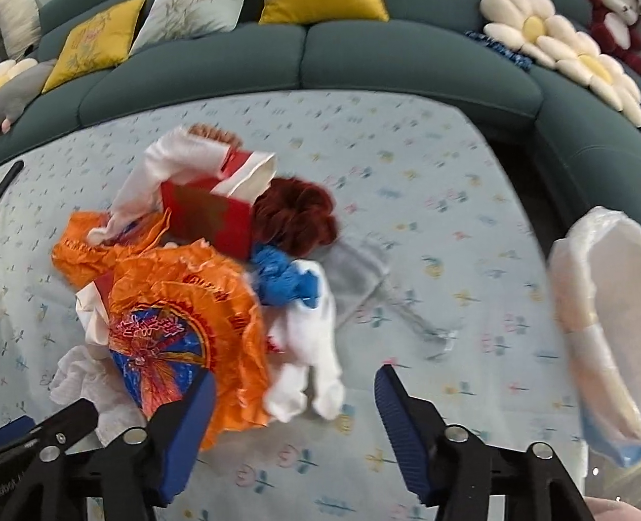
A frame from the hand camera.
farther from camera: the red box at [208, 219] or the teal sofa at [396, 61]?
The teal sofa lies farther out.
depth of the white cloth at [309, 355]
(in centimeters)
It's 18.0 centimetres away.
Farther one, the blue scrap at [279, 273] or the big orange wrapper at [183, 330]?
My answer is the blue scrap.
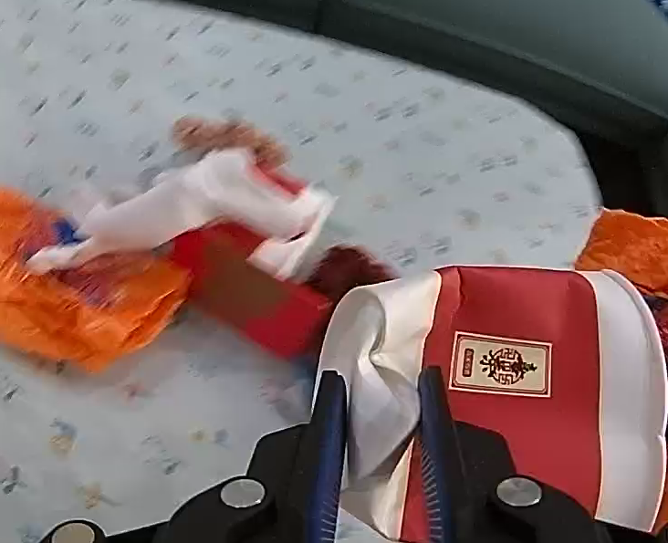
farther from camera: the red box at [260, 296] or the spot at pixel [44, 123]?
The spot at pixel [44, 123] lies farther out.
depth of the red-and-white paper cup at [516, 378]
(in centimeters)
It's 13.6 centimetres away.
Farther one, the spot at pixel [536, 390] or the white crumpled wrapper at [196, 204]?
My answer is the white crumpled wrapper at [196, 204].
